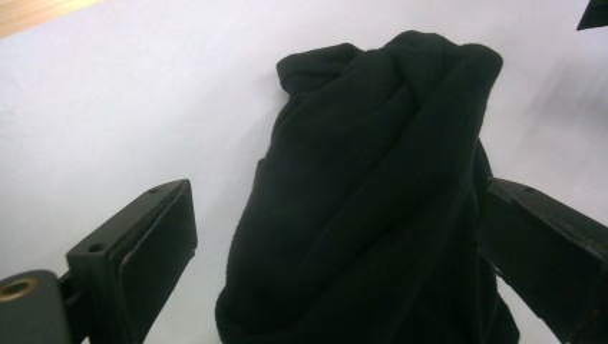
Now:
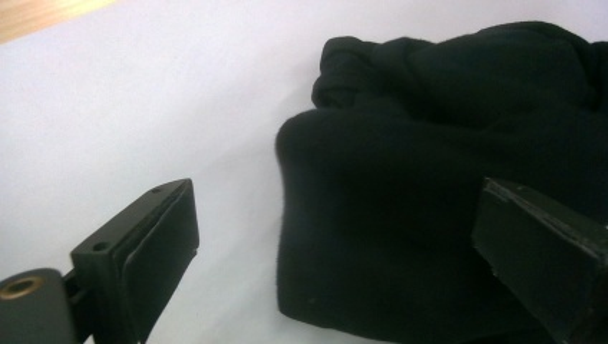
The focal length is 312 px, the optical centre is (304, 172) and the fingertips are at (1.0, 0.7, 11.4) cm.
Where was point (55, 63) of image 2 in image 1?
[57, 57]
